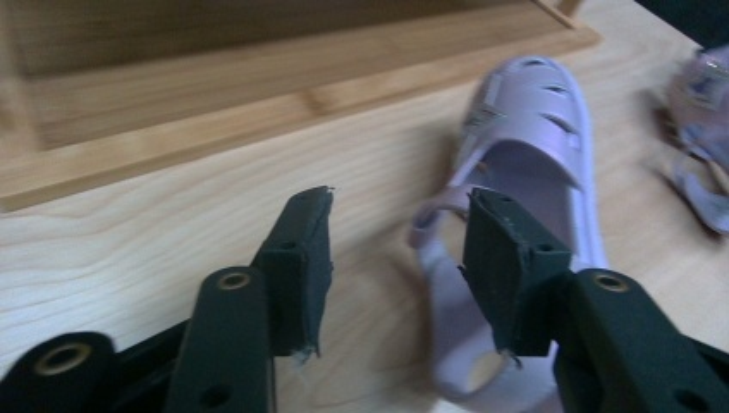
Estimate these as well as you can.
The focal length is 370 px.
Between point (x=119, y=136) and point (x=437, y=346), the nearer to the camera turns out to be point (x=437, y=346).
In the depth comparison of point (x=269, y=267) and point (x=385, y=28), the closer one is point (x=269, y=267).
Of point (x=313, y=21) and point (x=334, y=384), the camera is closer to point (x=334, y=384).
